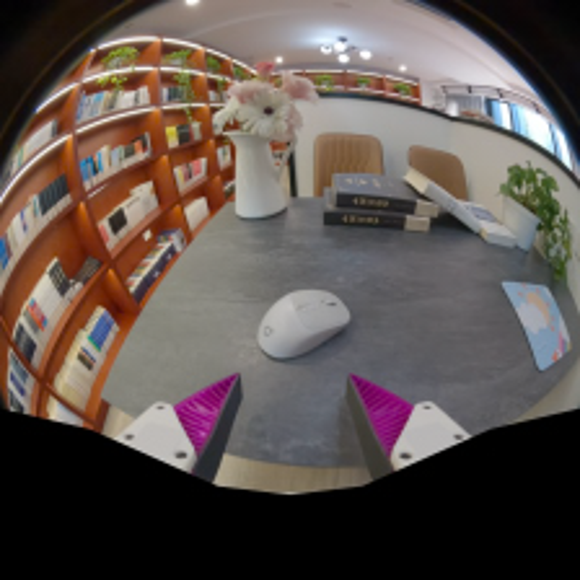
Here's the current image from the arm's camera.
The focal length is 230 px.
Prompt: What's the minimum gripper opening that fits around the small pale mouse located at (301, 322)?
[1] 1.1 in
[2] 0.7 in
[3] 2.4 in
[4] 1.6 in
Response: 3

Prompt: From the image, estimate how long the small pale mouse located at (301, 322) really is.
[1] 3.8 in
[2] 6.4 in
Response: 1

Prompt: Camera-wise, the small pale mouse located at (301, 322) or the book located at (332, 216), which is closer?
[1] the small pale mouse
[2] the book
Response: 1

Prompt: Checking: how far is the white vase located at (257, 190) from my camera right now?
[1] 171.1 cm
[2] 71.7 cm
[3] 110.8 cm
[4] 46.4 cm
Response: 4

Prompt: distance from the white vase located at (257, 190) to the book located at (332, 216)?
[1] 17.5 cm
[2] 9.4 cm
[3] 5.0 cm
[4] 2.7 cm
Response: 1

